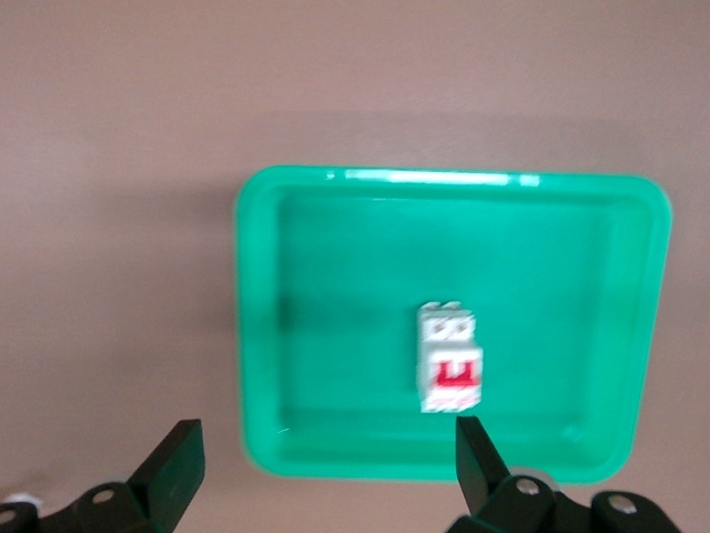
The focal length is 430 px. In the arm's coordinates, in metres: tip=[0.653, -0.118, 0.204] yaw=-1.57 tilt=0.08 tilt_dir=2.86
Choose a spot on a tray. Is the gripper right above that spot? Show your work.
Tray: at (332, 278)
Where the gripper would land: (347, 292)
Offset right in the image ≈ -0.013 m
Offset up in the image ≈ 0.013 m
Image right, in the arm's axes = (cos(yaw), sin(yaw)) = (cos(-1.57), sin(-1.57)) = (0.001, -1.000)
Image up, in the arm's axes = (-sin(yaw), cos(yaw)) = (1.000, 0.001)
Move = offset right × image right + offset up × image up = -0.013 × (0.001, -1.000) + 0.013 × (1.000, 0.001) = (0.013, 0.013) m
New position = tip + move = (0.653, -0.118) + (0.013, 0.013) = (0.666, -0.105) m
Distance to move = √(0.013² + 0.013²) = 0.018 m
Lined up (within 0.02 m)? 0.018 < 0.02, so yes
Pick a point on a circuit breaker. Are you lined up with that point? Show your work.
Circuit breaker: at (449, 359)
Where the gripper would land: (347, 292)
Offset right in the image ≈ 0.075 m
Offset up in the image ≈ -0.034 m
Image right, in the arm's axes = (cos(yaw), sin(yaw)) = (cos(-1.57), sin(-1.57)) = (0.001, -1.000)
Image up, in the arm's axes = (-sin(yaw), cos(yaw)) = (1.000, 0.001)
Move = offset right × image right + offset up × image up = 0.075 × (0.001, -1.000) + (-0.034) × (1.000, 0.001) = (-0.034, -0.075) m
New position = tip + move = (0.653, -0.118) + (-0.034, -0.075) = (0.619, -0.193) m
Distance to move = √((-0.034)² + (-0.075)²) = 0.082 m
Lined up (within 0.02 m)? 0.082 ≥ 0.02, so no
